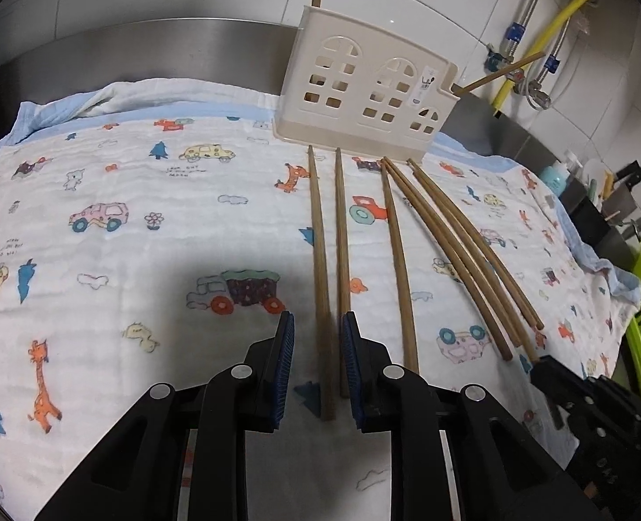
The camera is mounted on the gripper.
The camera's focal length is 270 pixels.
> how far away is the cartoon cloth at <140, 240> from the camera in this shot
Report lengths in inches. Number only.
5.6
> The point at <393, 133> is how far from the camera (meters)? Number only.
0.270
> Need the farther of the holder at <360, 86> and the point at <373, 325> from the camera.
holder at <360, 86>
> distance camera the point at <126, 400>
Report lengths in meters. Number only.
0.089
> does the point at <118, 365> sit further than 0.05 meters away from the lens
Yes
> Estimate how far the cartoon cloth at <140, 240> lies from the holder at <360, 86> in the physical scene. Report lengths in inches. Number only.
9.0
